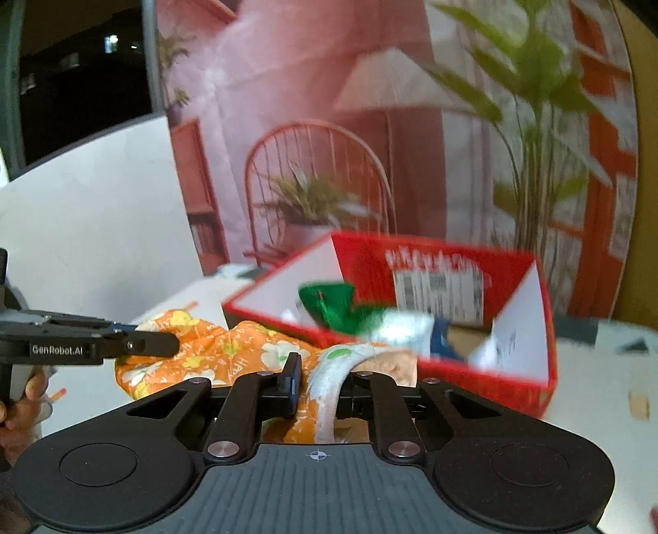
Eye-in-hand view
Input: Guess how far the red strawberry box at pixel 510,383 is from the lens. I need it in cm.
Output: 16cm.
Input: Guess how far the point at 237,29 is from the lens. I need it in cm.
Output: 57cm.
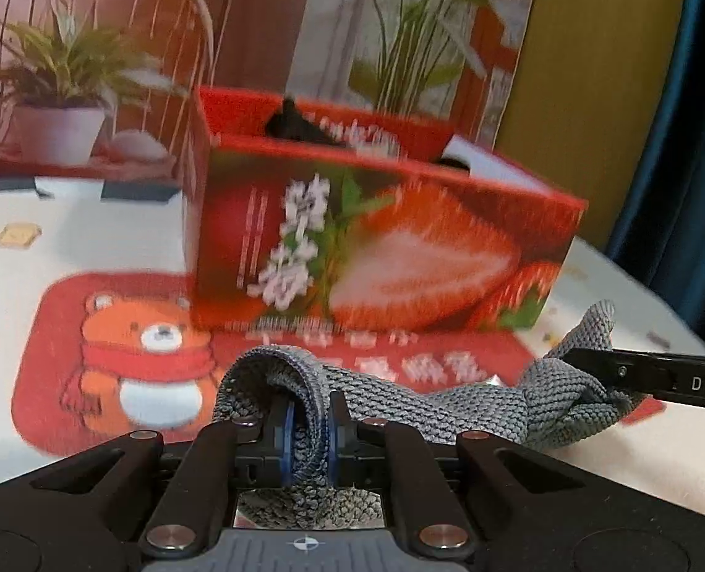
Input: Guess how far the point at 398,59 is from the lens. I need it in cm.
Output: 64cm.
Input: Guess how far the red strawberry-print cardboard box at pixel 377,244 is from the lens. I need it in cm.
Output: 29cm.
